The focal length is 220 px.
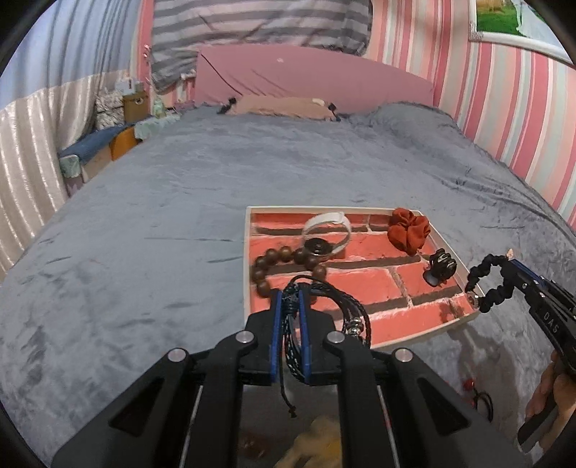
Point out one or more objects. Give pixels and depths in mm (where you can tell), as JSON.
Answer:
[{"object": "grey bedspread", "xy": [144, 234], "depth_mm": 310}, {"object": "dark braided cord bracelet", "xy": [342, 310]}, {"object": "black clip", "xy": [441, 272], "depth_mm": 274}, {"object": "pink headboard", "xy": [306, 79], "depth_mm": 1355}, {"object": "tan pillow", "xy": [281, 104], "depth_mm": 1311}, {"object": "orange scrunchie", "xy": [409, 232], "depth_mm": 325}]

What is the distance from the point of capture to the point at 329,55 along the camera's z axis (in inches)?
49.48

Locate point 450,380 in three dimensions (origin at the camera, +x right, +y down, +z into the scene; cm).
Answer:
(18.8, 16.9, 16.4)

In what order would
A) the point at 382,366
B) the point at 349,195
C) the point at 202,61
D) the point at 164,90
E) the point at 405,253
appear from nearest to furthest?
the point at 382,366
the point at 405,253
the point at 349,195
the point at 202,61
the point at 164,90

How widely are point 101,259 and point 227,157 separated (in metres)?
0.440

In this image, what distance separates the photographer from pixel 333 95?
4.637 ft

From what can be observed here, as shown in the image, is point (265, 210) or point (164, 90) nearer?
point (265, 210)

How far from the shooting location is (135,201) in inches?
15.00

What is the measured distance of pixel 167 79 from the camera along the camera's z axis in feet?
4.192

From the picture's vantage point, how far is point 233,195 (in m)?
0.428

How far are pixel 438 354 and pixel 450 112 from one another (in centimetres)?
191.2

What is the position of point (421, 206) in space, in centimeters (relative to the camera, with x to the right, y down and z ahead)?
(33.5, -7.5, 48.7)

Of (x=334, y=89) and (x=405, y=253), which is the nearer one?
(x=405, y=253)

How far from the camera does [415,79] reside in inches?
51.70

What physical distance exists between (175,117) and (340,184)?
4.741 feet

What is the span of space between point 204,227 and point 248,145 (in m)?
0.437

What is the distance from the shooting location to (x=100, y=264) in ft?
0.804

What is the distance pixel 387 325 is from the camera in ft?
0.757
